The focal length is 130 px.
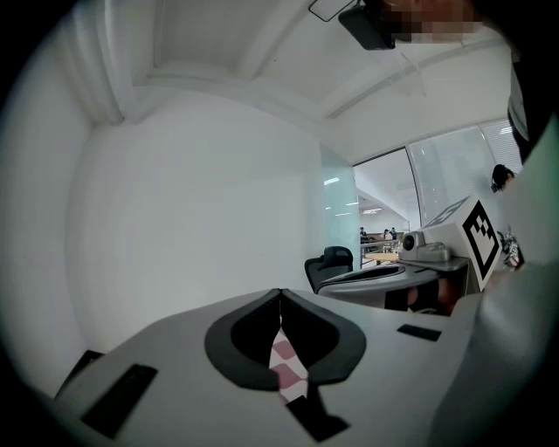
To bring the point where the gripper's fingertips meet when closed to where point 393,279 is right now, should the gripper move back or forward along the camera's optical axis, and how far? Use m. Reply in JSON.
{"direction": "back", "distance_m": 0.026}

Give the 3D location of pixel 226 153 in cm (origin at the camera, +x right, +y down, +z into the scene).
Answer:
(-45.0, -60.2, 96.9)

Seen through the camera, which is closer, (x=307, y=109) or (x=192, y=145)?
(x=192, y=145)

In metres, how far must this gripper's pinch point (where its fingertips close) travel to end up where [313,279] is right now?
0.913

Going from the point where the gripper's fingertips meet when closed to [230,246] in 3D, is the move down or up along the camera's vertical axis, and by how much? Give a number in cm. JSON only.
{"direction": "down", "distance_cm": 10.6}

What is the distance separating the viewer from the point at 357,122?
4.966 feet

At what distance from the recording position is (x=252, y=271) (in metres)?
1.032

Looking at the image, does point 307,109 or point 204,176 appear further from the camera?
point 307,109

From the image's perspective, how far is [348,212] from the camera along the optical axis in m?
1.694

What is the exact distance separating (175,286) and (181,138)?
1122mm

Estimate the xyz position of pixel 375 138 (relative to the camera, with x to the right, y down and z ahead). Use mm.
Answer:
(1339, -1246, 1439)

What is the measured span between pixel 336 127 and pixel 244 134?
1637 millimetres

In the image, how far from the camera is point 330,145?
5.546ft

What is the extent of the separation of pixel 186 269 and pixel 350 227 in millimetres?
1889

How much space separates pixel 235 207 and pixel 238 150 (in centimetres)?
50.6

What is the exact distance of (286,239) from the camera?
4.002 feet

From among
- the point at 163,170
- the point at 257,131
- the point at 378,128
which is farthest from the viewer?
the point at 378,128

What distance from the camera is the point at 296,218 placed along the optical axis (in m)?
1.287

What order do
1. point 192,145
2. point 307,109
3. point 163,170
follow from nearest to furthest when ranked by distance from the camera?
point 163,170 < point 192,145 < point 307,109

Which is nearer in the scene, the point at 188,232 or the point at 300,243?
the point at 188,232

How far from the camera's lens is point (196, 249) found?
2.718 ft

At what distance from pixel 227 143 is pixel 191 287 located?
3.850 feet

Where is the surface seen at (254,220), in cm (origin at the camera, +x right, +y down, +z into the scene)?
(-21.7, -4.3, 107.0)

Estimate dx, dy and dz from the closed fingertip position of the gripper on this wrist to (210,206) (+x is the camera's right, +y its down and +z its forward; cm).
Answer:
(-52.4, -19.5, 79.1)

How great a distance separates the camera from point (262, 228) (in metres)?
1.101

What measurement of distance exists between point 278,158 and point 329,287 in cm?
131.8

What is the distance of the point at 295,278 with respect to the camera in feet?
4.089
